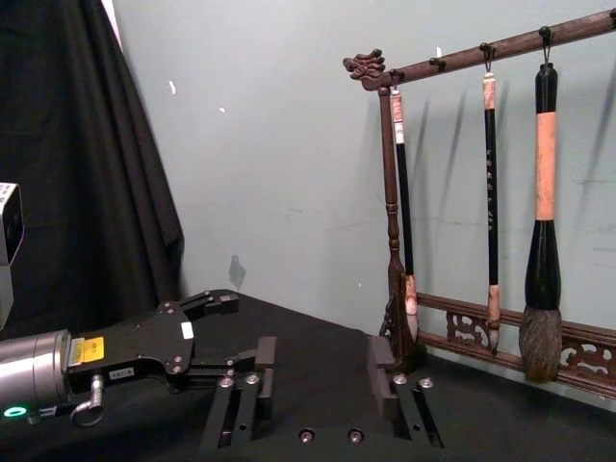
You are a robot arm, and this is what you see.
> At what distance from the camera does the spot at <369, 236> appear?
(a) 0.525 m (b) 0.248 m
a
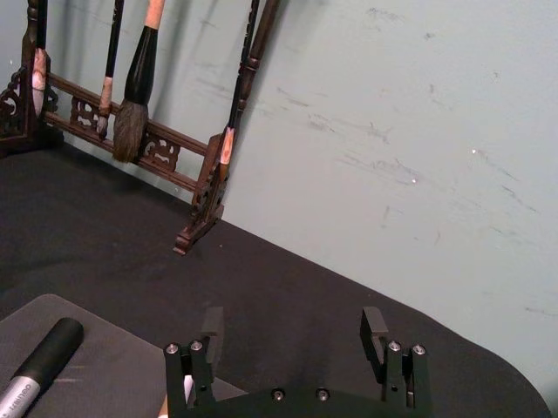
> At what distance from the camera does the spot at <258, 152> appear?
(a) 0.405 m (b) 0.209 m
a
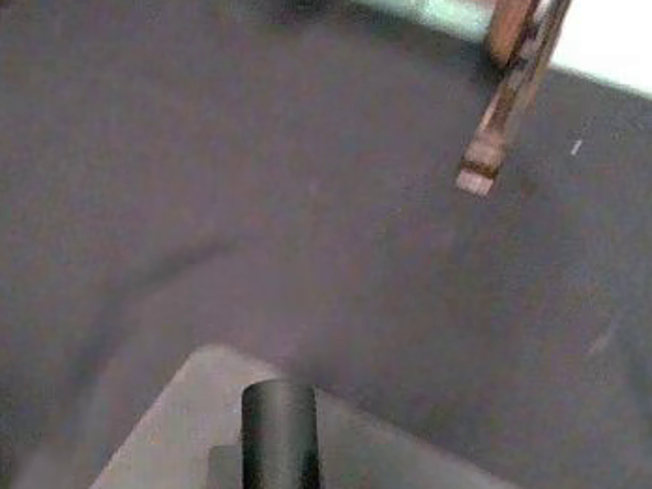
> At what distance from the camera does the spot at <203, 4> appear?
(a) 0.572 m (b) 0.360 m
b
